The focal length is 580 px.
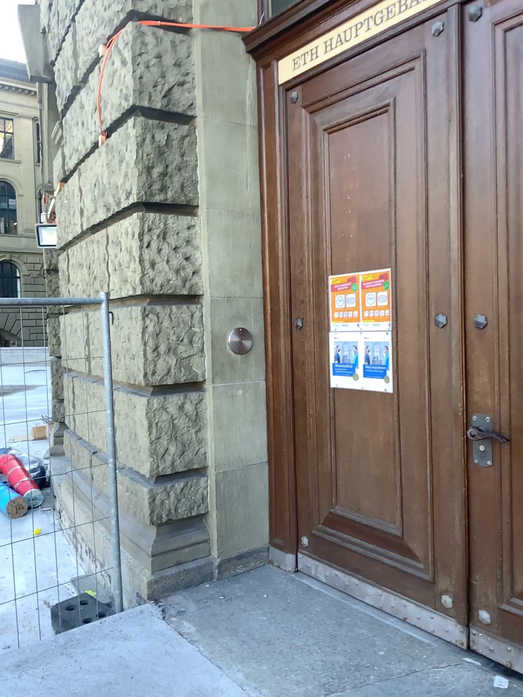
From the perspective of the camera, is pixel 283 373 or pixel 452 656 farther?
pixel 283 373

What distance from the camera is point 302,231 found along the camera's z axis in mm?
3270

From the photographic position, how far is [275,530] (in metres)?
3.57

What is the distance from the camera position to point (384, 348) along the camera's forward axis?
2838 millimetres

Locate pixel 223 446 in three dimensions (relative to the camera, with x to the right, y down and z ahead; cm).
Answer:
(-22, 62, 341)

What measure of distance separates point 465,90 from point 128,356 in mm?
2085

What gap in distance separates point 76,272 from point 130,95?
154 centimetres

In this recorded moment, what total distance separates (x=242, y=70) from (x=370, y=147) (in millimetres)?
1056

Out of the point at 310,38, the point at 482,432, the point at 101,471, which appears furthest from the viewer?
the point at 101,471

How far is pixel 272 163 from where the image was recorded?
342 cm

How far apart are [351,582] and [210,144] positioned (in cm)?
257

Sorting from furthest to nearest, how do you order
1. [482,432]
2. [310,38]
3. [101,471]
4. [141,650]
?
1. [101,471]
2. [310,38]
3. [141,650]
4. [482,432]

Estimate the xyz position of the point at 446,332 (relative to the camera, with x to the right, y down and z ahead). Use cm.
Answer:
(82, -4, 255)

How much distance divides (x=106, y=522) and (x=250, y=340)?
154cm

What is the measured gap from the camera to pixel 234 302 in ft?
11.2

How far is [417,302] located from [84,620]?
2538 mm

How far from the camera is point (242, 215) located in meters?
3.41

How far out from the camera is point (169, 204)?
3209 mm

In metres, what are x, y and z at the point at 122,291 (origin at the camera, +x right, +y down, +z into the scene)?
(-0.83, -0.30, 3.47)

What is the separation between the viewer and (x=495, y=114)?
232 centimetres

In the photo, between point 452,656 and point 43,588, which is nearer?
point 452,656

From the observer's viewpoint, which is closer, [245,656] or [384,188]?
[245,656]

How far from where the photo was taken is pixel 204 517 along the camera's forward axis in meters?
3.38
